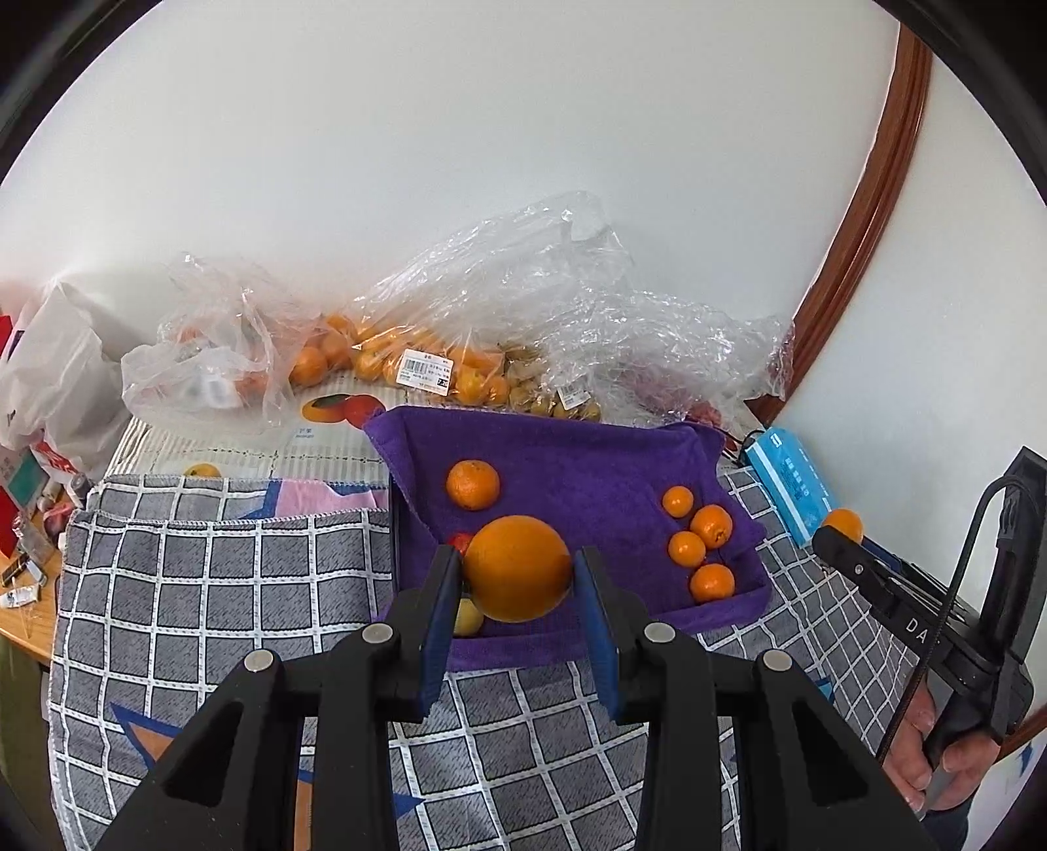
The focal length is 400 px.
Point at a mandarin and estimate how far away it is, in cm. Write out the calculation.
Position in the image: (473, 485)
Edge pixels: (445, 485), (500, 485)
Size in the image = 500 − 445 = 55 px
True size ≈ 4.3 cm
Distance = focal length × true size / size in the image = 400 × 4.3 / 55 = 31.3 cm
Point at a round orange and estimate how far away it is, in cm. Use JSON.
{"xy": [517, 568], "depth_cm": 11.1}
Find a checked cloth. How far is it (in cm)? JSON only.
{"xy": [216, 590], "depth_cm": 20.8}
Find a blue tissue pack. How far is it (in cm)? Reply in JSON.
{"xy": [789, 478], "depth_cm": 42.1}
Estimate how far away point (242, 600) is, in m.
0.21
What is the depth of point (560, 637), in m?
0.23
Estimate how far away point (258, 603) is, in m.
0.21
